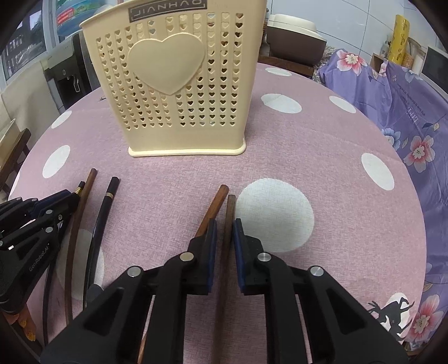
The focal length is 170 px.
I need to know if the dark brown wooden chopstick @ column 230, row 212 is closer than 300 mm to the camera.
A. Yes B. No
A. Yes
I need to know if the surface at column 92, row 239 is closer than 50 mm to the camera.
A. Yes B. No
B. No
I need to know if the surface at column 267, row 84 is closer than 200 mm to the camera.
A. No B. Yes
A. No
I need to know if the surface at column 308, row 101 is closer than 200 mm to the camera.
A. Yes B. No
B. No
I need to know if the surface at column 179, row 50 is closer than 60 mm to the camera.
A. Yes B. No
B. No
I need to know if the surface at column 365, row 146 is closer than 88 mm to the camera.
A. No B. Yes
A. No
